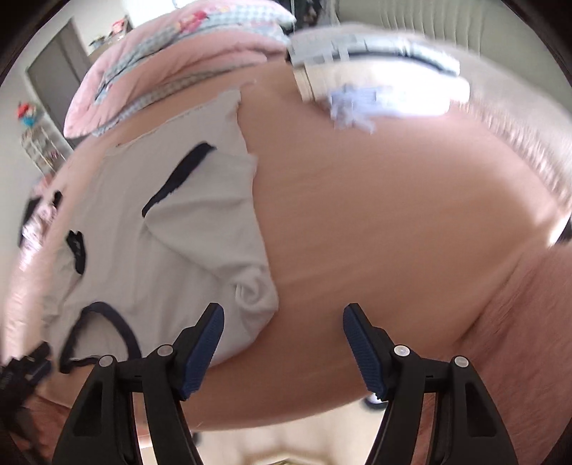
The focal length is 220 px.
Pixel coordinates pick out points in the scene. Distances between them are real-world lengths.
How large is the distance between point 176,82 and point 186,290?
731 mm

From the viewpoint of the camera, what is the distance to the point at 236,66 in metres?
0.504

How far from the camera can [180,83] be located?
51.8 centimetres

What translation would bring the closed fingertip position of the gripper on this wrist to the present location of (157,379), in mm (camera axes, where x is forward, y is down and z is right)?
(-70, 12, -49)

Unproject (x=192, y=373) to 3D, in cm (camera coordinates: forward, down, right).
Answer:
(7.0, 4.9, -3.7)

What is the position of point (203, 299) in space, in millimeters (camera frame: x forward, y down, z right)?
(166, 43, -68)

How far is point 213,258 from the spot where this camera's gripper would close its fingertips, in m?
0.083

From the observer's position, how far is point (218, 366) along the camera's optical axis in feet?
0.456

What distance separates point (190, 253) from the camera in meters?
0.184

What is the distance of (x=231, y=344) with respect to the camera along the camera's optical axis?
0.464ft

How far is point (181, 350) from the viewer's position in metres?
0.075

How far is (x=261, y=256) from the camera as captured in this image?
0.172 m

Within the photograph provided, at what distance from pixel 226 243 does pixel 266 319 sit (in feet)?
0.245

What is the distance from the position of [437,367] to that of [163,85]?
0.875 m

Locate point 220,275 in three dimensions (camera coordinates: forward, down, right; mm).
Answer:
(172, 23, -55)

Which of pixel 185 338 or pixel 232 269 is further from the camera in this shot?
pixel 232 269

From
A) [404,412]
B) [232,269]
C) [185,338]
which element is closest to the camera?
[404,412]

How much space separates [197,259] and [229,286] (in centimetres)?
4.0

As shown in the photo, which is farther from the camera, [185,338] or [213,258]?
[213,258]

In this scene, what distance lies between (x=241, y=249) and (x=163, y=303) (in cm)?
9.0

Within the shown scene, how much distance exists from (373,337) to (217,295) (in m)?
0.122

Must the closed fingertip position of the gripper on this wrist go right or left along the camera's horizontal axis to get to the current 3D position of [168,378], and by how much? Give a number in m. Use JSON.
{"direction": "left", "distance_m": 0.045}

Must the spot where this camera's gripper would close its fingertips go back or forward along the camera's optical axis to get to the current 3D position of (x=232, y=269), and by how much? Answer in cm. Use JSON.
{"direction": "forward", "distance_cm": 4.1}

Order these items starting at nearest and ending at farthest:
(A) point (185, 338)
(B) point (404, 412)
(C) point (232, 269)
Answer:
(B) point (404, 412)
(A) point (185, 338)
(C) point (232, 269)

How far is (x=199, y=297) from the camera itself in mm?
168

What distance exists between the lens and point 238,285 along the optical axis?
0.529ft

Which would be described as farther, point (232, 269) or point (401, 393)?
point (232, 269)
